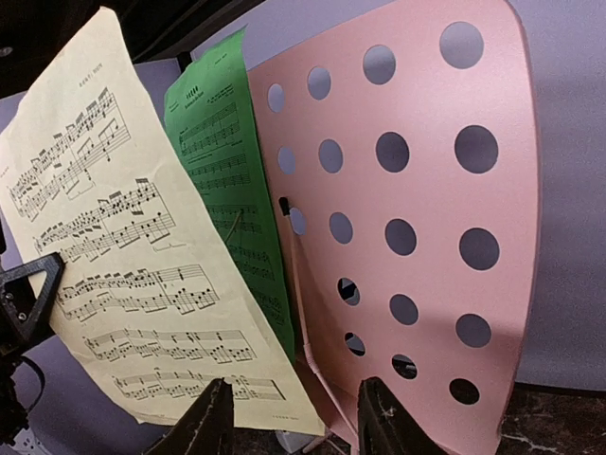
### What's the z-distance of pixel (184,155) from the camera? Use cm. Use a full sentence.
Along the camera's viewing axis, pixel (184,155) is 36.7 cm out.

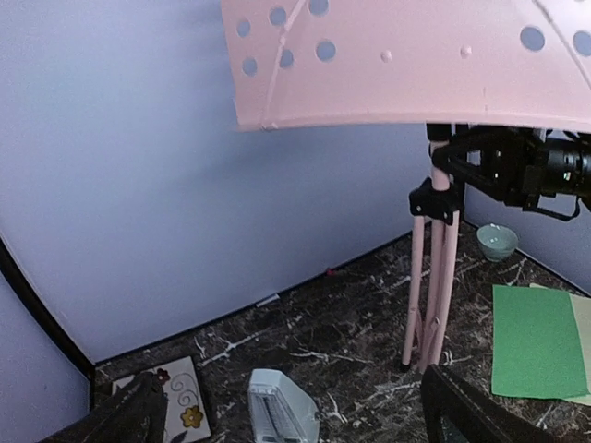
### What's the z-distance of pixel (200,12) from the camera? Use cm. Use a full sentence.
Along the camera's viewing axis, pixel (200,12) is 47.6 cm out.

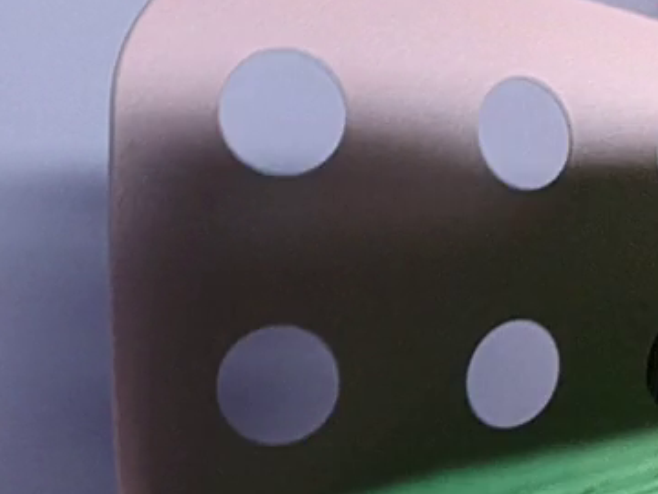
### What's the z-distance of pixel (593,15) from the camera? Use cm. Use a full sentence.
Along the camera's viewing axis, pixel (593,15) is 11.6 cm out.

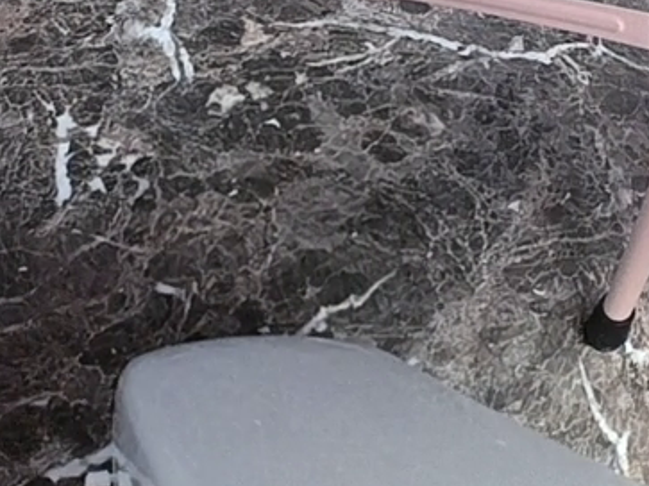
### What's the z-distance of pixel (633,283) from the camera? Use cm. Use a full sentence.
Along the camera's viewing axis, pixel (633,283) is 21.8 cm out.

